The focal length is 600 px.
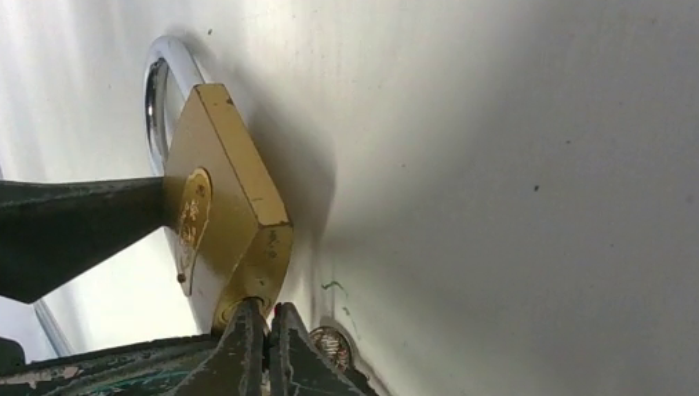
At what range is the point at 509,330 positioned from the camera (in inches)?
4.37

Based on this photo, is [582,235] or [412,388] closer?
[582,235]

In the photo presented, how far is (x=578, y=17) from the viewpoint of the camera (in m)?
0.09

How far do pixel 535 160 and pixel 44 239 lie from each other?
0.15 meters

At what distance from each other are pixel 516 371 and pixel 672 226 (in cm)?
4.1

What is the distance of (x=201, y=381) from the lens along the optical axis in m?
0.09

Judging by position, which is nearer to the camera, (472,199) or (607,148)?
(607,148)

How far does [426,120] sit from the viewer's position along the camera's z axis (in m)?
0.11

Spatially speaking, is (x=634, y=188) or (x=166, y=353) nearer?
(x=634, y=188)

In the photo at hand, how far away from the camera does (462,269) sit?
0.12 metres

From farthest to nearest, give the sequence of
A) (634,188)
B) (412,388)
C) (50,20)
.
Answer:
1. (50,20)
2. (412,388)
3. (634,188)

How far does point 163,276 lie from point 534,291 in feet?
0.66

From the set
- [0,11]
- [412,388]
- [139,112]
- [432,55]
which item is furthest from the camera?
[0,11]

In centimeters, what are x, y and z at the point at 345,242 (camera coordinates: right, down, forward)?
(-0.1, 1.1, 14.4)

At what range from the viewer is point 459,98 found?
4.21 inches

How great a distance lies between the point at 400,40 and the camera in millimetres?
114

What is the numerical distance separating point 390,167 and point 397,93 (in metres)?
0.01

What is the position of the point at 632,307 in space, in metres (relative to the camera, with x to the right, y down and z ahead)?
(0.041, 0.016, 0.092)

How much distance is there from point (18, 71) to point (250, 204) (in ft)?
1.17

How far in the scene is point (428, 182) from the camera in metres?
0.12

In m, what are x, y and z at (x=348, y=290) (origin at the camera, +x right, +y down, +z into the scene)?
(-0.001, 0.023, 0.148)

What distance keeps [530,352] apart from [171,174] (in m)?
0.11

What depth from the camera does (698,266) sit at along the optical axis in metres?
0.08
